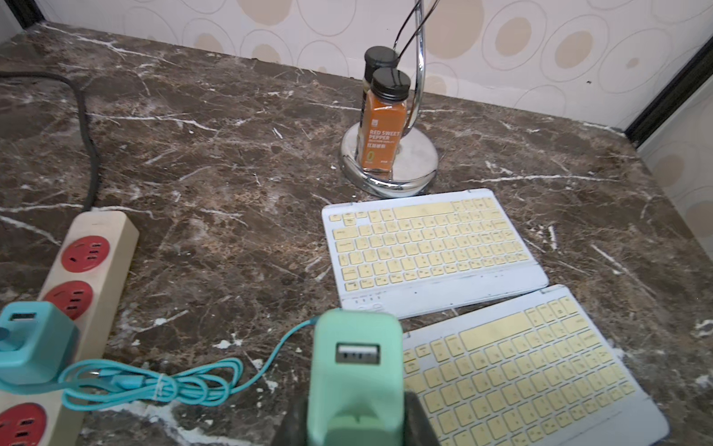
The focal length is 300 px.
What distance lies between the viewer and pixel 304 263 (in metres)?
0.33

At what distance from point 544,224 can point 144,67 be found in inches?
26.27

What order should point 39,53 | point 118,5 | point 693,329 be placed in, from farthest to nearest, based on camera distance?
point 118,5 → point 39,53 → point 693,329

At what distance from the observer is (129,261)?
0.30 m

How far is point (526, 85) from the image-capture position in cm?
60.5

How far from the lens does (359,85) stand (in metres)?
0.57

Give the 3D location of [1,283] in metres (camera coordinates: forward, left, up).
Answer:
(0.273, 0.329, -0.052)

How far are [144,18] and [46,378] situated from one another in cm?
62.5

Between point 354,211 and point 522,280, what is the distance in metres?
0.21

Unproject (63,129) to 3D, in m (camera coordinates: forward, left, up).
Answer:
(0.401, 0.388, 0.114)

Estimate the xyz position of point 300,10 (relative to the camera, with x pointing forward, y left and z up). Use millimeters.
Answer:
(555, 100, 352)

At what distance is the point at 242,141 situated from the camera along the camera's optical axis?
0.43 metres

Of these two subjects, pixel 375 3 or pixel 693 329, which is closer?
pixel 693 329

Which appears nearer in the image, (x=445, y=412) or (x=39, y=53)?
(x=445, y=412)

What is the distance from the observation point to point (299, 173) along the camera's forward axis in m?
0.41

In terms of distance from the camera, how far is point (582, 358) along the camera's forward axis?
0.30m

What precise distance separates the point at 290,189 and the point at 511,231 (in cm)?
29.1

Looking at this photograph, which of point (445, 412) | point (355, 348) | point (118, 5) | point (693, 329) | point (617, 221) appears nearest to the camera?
point (355, 348)

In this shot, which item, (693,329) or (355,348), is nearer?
(355,348)

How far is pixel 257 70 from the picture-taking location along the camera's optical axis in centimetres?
55.4

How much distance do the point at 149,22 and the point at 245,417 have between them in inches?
26.60

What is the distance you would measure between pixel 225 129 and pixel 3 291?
0.942 ft

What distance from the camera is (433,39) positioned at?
569 millimetres
